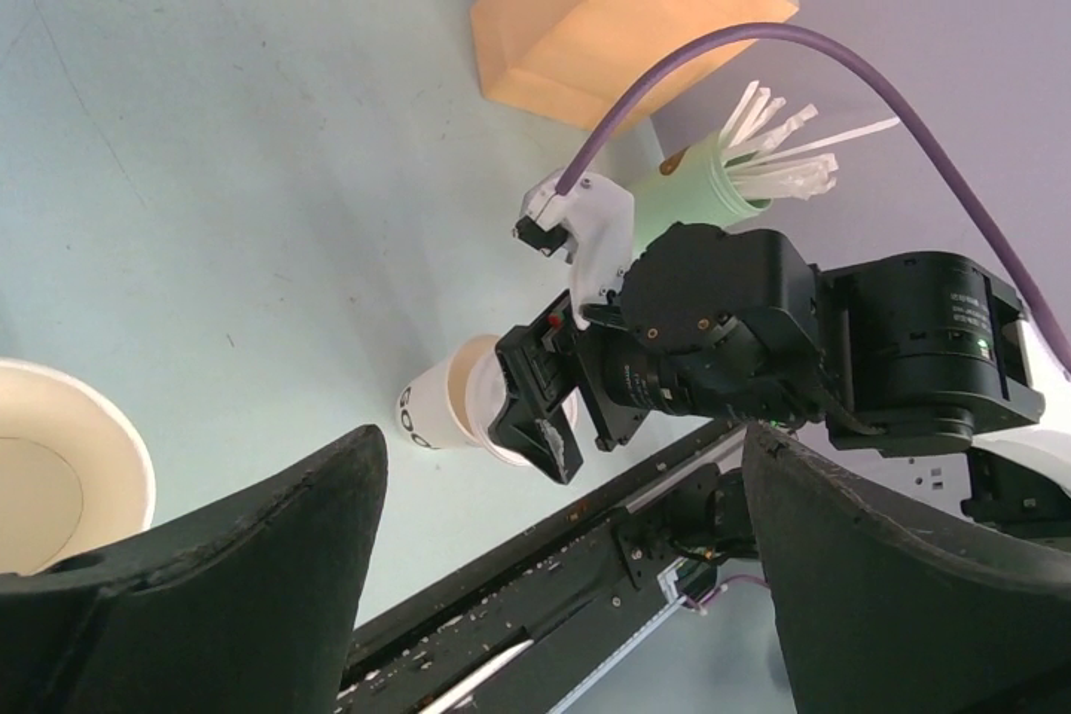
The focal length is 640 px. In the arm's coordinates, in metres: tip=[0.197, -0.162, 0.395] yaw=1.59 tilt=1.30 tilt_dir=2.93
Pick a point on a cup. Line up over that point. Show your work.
Cup: at (43, 460)
Going straight down, the gripper lands at: (201, 530)
Error right in the image ≈ -0.094 m
Error up in the image ≈ 0.016 m
Image right, in the arm's axes = (cos(yaw), sin(yaw)) = (cos(1.59), sin(1.59)) = (-0.019, 1.000)
Image up, in the arm's axes = (-sin(yaw), cos(yaw)) = (-1.000, -0.019)
Move = error right × image right + error up × image up = -0.094 × (-0.019, 1.000) + 0.016 × (-1.000, -0.019) = (-0.014, -0.094) m
New position = tip + move = (0.197, -0.162) + (-0.014, -0.094) = (0.183, -0.256) m
Distance to move = √((-0.014)² + (-0.094)²) = 0.095 m
Lined up already (within 0.02 m)? 0.095 ≥ 0.02, so no
